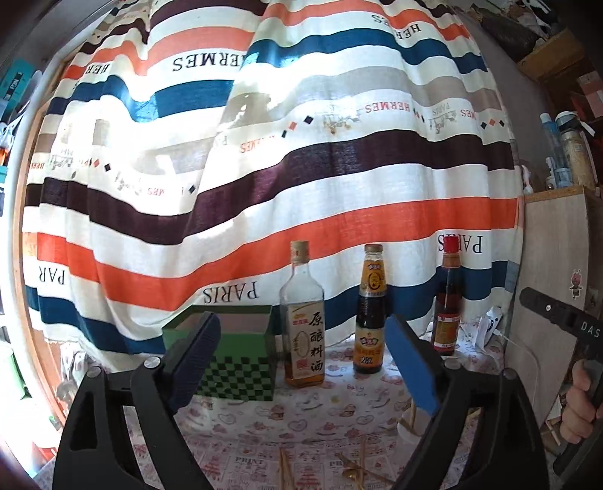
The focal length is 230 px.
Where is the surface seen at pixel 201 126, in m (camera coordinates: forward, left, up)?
(0.364, 0.189, 0.239)

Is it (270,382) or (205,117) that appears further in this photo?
(205,117)

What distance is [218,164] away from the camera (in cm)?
33.2

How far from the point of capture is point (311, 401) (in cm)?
34.6

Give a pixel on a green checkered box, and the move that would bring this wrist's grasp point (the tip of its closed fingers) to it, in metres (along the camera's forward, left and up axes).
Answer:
[230,358], offset (0.181, 0.105, -0.126)

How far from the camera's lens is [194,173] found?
1.325 feet

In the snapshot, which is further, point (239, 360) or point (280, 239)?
point (280, 239)

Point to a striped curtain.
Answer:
[264,189]

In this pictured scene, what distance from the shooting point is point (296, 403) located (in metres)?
0.345

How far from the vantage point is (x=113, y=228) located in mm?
331

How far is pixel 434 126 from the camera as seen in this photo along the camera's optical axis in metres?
0.390

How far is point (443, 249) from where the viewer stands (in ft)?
1.380

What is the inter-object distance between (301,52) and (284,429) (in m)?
0.753

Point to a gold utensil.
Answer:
[352,475]

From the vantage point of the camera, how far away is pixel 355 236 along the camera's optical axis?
0.410 metres

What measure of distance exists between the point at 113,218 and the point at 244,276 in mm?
290

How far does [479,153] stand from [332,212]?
33.2 centimetres

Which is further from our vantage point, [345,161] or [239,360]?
[345,161]

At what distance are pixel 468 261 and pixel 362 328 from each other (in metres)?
0.254

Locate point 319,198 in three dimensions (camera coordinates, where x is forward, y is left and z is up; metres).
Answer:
(0.381, -0.033, 0.089)

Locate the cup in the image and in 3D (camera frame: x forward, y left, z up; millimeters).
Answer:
[409, 434], at (249, -172, -286)
